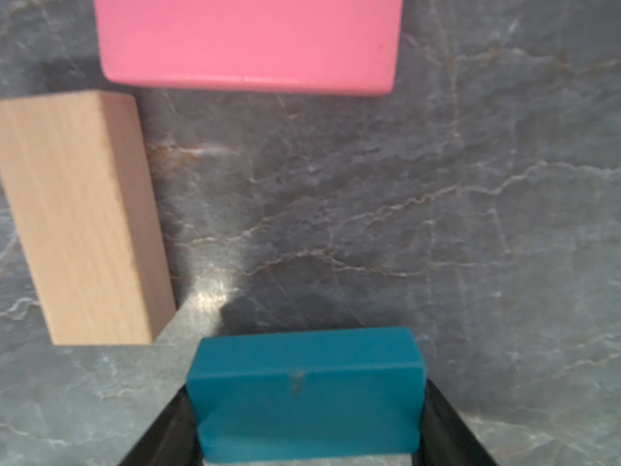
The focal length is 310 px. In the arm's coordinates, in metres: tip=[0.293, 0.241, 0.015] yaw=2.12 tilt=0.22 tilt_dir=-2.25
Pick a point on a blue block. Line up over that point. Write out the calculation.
Blue block: pixel (303, 395)
Going straight down, the gripper lands at: (304, 403)
Error right in the image ≈ 0.001 m
Error up in the image ≈ 0.015 m
Image right, in the arm's axes = (cos(yaw), sin(yaw)) = (cos(2.12), sin(2.12)) = (-0.522, 0.853)
Image up, in the arm's axes = (-sin(yaw), cos(yaw)) = (-0.853, -0.522)
Move = error right * image right + error up * image up = 0.001 * (-0.522, 0.853) + 0.015 * (-0.853, -0.522) = (-0.013, -0.007) m
New position = tip + move = (0.293, 0.241) + (-0.013, -0.007) = (0.280, 0.234) m
Length of the move = sqrt((-0.013)^2 + (-0.007)^2) = 0.015 m
Lined up before the move (within 0.02 m)? 0.015 < 0.02, so yes
